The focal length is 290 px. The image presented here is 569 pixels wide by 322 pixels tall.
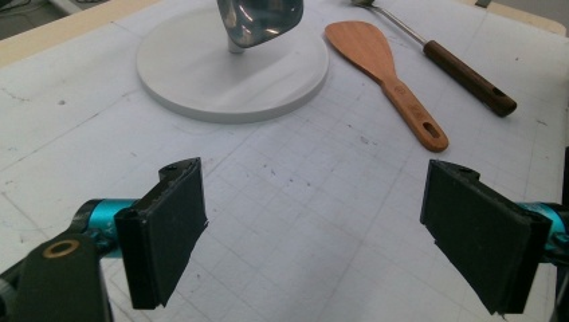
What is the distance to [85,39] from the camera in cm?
33.4

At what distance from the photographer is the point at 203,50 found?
31.9cm

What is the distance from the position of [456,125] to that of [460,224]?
0.797 feet

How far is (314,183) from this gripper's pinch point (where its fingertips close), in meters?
0.12

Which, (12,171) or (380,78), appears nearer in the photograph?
(12,171)

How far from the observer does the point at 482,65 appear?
0.36 meters

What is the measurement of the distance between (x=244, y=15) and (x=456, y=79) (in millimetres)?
245

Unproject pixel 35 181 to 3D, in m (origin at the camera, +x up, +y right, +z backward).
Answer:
(-0.016, -0.188, -0.218)

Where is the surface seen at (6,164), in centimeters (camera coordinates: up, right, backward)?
(-0.3, -21.8, -22.6)

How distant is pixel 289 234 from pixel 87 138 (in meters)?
0.19

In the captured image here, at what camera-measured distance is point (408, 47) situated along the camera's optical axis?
372 millimetres

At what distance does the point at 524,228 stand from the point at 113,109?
302 millimetres

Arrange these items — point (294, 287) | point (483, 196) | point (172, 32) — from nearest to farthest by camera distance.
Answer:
point (483, 196)
point (294, 287)
point (172, 32)

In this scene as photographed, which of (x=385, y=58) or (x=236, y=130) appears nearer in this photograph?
(x=236, y=130)

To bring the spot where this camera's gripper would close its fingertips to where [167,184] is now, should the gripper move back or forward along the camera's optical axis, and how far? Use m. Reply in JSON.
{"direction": "back", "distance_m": 0.032}

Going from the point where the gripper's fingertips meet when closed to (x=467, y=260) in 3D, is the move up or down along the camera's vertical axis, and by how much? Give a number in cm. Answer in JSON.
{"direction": "down", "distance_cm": 2.1}

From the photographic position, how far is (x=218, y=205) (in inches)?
8.52

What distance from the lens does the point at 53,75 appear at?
29.3 cm

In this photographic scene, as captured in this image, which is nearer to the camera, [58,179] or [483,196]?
[483,196]

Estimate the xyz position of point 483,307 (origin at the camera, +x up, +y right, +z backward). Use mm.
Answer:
(-94, 128, -185)

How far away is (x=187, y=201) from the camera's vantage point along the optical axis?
0.288 ft

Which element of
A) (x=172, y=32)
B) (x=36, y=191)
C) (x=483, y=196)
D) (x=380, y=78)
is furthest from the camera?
(x=172, y=32)

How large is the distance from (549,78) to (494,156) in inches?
7.19

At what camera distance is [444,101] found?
31.1 cm

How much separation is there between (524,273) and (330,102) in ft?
0.81

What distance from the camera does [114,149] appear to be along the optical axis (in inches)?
9.52

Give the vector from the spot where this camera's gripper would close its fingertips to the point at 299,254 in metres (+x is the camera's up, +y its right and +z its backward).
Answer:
(-0.056, 0.001, -0.085)
